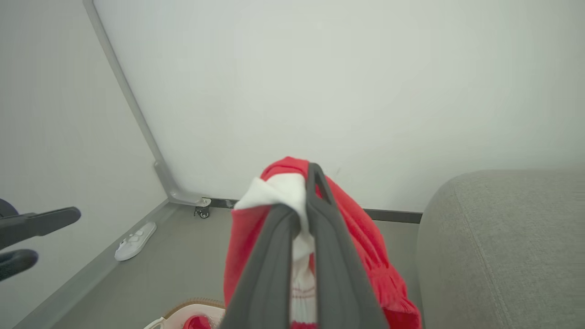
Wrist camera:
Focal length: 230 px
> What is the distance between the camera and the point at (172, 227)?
90.2 centimeters.
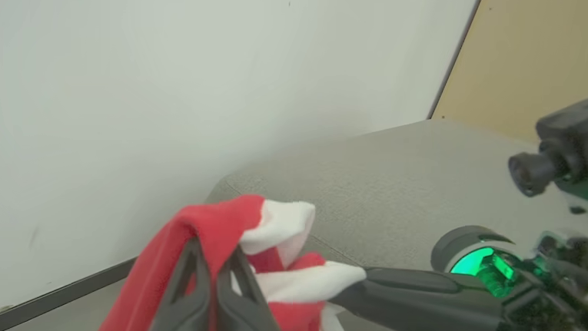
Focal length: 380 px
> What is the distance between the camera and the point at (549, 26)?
158.4 centimeters.
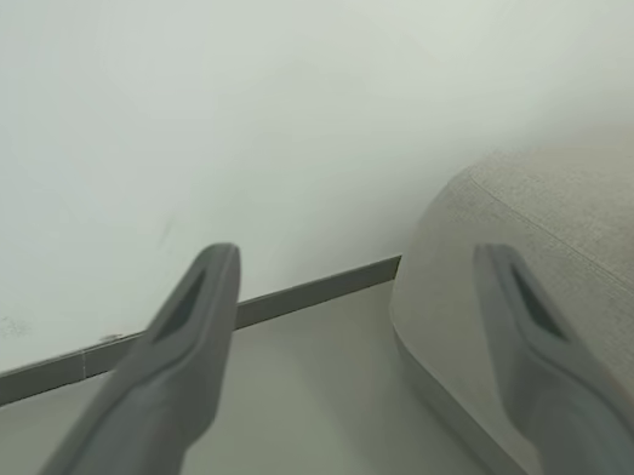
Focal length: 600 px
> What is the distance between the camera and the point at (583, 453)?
7.2 centimeters.
